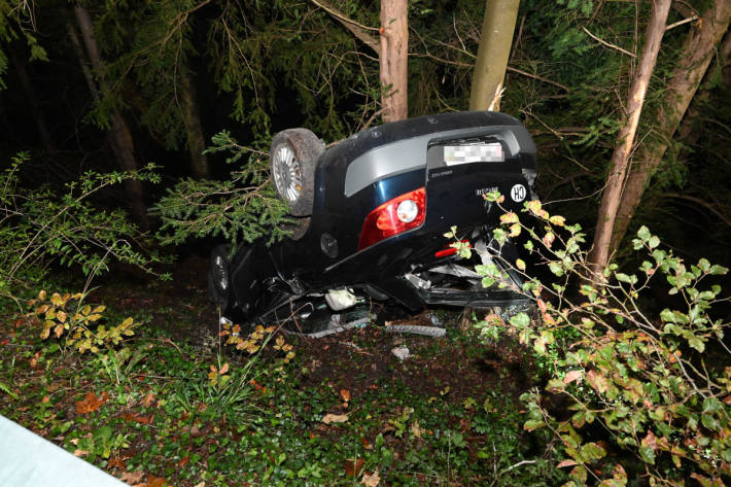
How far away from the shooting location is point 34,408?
119 inches

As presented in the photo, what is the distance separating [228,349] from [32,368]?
6.95 feet

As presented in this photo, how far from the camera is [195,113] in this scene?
10031mm

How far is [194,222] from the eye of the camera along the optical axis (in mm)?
4242

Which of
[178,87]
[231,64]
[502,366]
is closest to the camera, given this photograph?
[502,366]

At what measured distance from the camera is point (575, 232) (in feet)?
7.91

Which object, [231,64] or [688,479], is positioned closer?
[688,479]

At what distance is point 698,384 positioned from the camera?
4469mm

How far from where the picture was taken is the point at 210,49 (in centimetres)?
689

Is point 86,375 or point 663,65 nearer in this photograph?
point 86,375

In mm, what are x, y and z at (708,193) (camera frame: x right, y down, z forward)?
(5356, -787, 7020)

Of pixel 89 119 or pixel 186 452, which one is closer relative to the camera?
pixel 186 452

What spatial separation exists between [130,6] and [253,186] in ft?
23.9

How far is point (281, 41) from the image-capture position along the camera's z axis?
22.1 feet

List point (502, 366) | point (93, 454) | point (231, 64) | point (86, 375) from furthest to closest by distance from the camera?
1. point (231, 64)
2. point (502, 366)
3. point (86, 375)
4. point (93, 454)

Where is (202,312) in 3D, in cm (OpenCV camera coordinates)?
(-256, 108, 705)

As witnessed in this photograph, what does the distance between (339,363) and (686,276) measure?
354cm

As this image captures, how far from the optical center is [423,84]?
722cm

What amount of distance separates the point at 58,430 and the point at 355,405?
226cm

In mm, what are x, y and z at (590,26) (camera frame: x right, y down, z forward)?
(2537, -2450, 5074)

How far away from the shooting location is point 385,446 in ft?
11.4

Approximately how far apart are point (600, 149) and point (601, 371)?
5.98m

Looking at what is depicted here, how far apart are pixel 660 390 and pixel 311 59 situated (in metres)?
6.30
